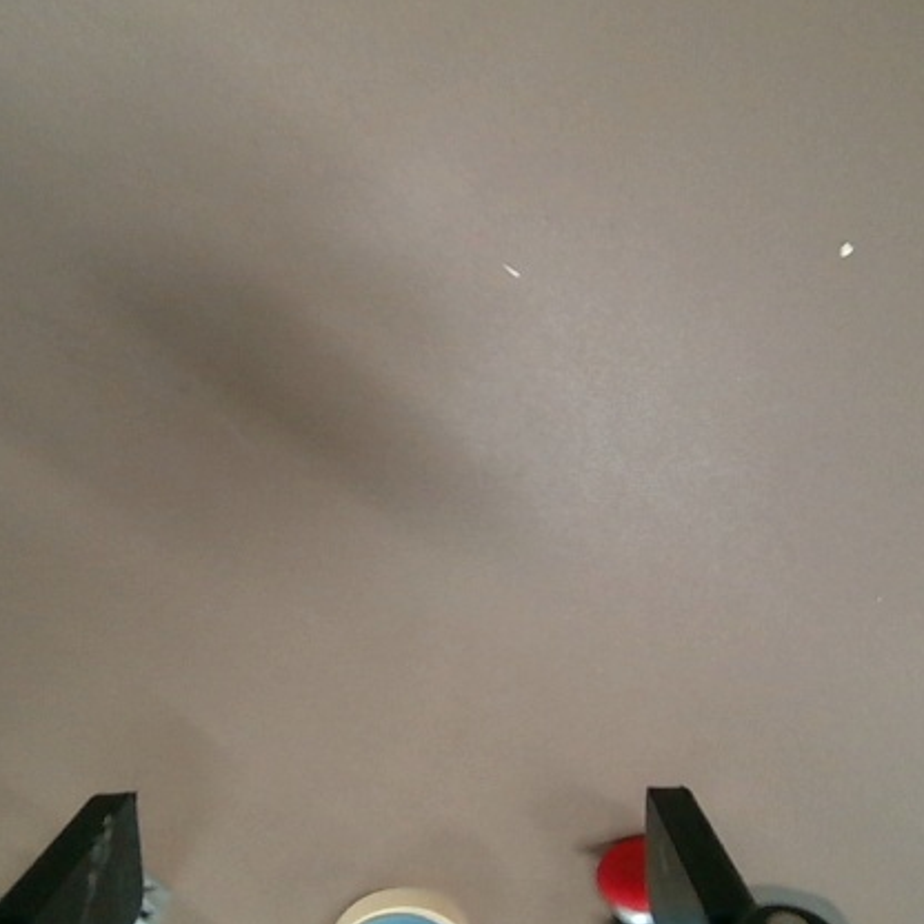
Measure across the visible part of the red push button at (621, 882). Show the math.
Physical size ≈ 3.1 cm
Endpoints: (619, 841), (624, 921)
Size in pixels = √((624 - 619)² + (921 - 841)²) = 80 px
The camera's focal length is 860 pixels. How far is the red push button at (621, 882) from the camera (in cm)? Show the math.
Distance = focal length · physical size / size in pixels = 860 · 3.1 / 80 = 33.3 cm
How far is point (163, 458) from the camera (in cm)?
32.9
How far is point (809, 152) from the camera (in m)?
0.32
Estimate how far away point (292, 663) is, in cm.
34.8
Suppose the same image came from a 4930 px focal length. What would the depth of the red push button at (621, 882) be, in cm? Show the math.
Distance = focal length · physical size / size in pixels = 4930 · 3.1 / 80 = 191.0 cm
